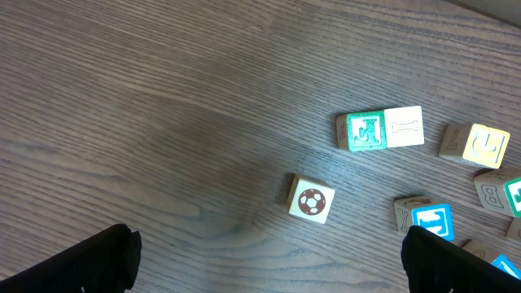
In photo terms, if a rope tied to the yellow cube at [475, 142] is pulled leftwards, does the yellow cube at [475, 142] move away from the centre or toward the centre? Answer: toward the centre
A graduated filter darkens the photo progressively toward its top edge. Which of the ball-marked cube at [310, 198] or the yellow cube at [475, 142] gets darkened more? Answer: the yellow cube
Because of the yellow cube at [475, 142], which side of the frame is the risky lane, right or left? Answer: right
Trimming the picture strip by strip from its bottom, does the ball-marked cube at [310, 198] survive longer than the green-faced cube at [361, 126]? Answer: no
